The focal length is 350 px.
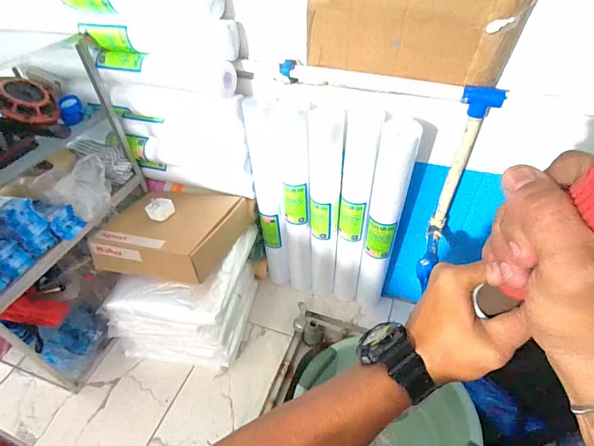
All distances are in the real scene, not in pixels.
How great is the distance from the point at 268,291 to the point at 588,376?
30.82 inches

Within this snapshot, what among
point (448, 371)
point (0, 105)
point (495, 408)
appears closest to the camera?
point (448, 371)

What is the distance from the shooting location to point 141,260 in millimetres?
663

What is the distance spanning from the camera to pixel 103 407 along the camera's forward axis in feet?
2.43

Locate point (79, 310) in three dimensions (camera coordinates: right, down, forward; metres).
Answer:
(-0.505, 0.202, 0.806)

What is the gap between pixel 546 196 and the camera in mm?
170

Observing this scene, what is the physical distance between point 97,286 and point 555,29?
928 mm

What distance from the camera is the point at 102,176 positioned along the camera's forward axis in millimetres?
698

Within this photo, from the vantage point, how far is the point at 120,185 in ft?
2.55

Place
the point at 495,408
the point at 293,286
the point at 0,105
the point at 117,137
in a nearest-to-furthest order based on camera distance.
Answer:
the point at 0,105 → the point at 495,408 → the point at 117,137 → the point at 293,286

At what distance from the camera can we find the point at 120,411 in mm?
736

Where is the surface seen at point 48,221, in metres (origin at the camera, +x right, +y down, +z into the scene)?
(-0.451, -0.004, 0.631)

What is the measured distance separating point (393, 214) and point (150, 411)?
64.7cm

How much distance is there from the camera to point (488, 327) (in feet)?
0.84

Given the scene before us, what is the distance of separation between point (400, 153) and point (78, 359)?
2.658 ft

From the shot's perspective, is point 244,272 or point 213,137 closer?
point 213,137

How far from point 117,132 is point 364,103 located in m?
0.52

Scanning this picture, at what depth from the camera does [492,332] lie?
0.833ft

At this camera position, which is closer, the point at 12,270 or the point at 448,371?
the point at 448,371

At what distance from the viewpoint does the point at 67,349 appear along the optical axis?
30.25 inches

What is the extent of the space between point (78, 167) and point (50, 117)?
10.1 centimetres

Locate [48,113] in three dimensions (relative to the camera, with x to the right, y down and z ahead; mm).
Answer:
(-468, -206, 655)
